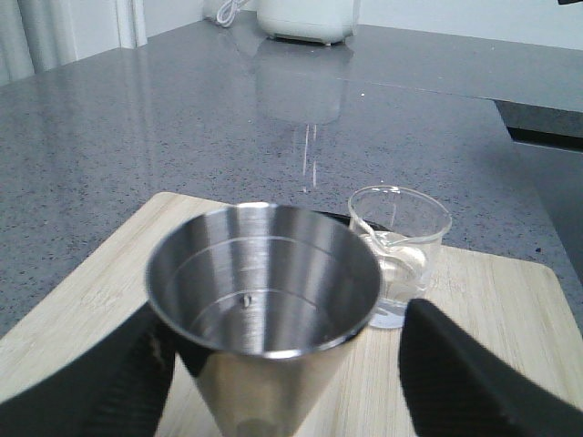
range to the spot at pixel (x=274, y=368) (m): 0.074
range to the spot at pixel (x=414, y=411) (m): 0.109
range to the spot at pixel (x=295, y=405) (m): 0.089
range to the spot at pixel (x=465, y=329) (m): 0.240
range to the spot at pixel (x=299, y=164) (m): 0.437
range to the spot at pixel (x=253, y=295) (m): 0.122
